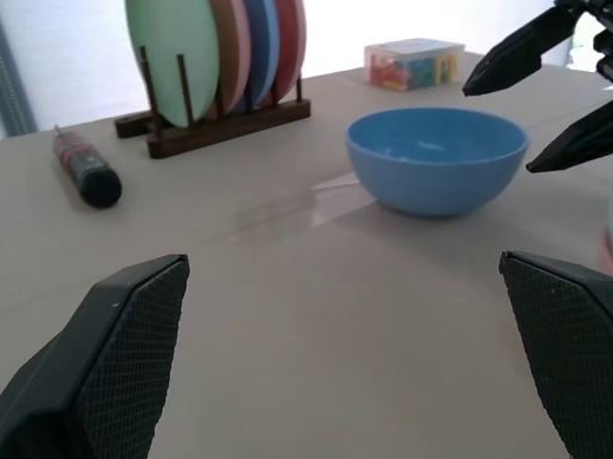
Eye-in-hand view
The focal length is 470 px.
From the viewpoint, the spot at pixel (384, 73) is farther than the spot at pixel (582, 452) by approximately 64.2 centimetres.
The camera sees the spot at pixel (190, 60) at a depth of 49.9 centimetres.
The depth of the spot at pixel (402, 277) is 29.1 centimetres.
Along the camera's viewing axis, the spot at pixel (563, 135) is 25.2 centimetres out.
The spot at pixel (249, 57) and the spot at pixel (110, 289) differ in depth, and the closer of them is the spot at pixel (110, 289).
